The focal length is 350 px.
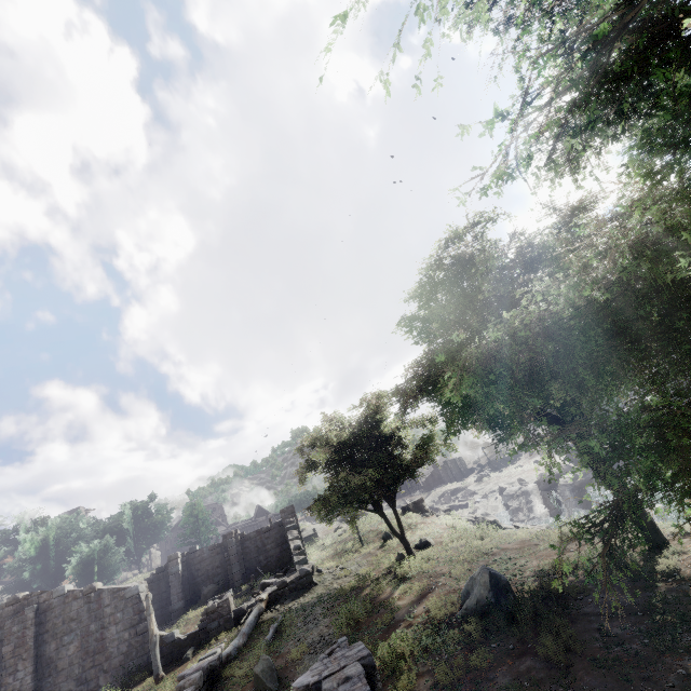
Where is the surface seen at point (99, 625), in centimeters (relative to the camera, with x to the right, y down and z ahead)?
(-1310, 1494, 1842)

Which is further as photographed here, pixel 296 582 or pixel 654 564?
pixel 296 582

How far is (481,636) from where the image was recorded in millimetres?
9422

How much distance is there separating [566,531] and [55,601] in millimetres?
25995

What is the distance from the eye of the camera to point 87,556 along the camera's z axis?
1663 inches

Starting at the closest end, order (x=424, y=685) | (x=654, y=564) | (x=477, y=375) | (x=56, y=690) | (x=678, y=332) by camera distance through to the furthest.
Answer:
1. (x=477, y=375)
2. (x=678, y=332)
3. (x=424, y=685)
4. (x=654, y=564)
5. (x=56, y=690)

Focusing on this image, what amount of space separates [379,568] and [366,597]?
3.92 metres

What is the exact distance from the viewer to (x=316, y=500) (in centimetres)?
2048

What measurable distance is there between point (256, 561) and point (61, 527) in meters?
44.8

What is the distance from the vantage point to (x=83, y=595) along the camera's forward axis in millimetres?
18953

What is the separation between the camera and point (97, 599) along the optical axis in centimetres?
1897

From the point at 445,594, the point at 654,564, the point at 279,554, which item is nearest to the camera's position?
the point at 654,564

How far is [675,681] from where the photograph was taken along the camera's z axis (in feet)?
19.4

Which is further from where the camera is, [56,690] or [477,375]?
[56,690]

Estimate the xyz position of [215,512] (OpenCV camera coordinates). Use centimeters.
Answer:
(-2947, 3778, 7825)

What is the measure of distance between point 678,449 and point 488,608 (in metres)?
10.1

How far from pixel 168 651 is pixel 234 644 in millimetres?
5427

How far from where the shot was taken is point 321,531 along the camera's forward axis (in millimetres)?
48406

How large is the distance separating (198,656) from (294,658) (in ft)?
19.9

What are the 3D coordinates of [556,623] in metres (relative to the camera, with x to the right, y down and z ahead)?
(5.15, 6.79, 8.44)

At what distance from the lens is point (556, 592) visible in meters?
9.89

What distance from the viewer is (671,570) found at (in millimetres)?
9141

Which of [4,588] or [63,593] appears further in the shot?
[4,588]
